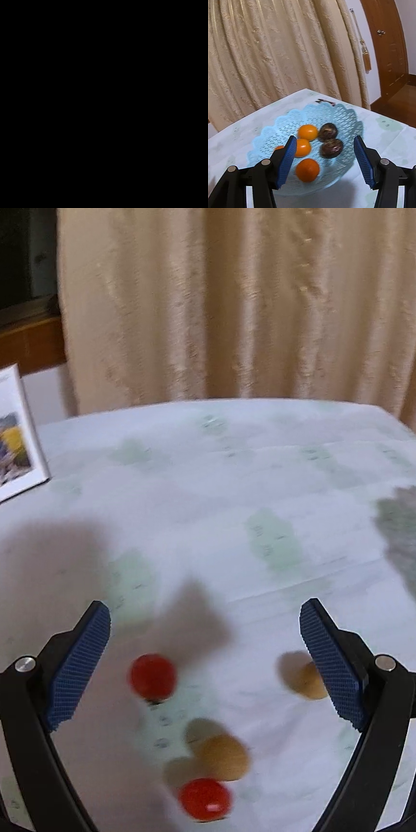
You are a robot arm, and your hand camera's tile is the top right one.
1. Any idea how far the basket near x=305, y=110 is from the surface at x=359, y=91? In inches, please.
30.6 inches
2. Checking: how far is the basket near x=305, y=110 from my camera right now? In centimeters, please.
29.4 centimeters
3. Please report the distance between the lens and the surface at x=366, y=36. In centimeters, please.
106.8 centimeters
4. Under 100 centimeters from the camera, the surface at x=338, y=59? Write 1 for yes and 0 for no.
1
